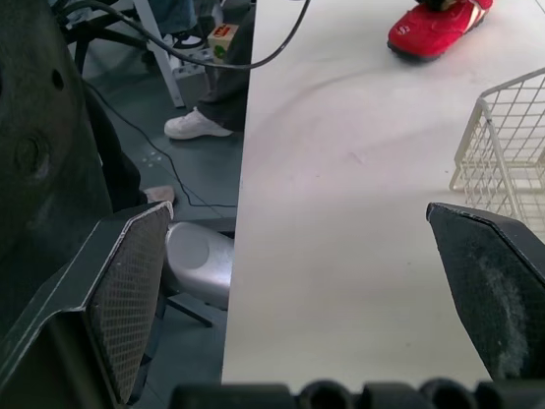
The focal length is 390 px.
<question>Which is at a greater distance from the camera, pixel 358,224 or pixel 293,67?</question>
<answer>Pixel 293,67.</answer>
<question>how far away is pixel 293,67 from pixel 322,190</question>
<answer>193 millimetres.</answer>
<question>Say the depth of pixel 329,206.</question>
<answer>364 millimetres.</answer>
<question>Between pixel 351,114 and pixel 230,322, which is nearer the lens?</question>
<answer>Pixel 230,322.</answer>
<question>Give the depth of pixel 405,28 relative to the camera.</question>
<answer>431 millimetres.</answer>
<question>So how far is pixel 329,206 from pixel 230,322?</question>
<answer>138 millimetres.</answer>
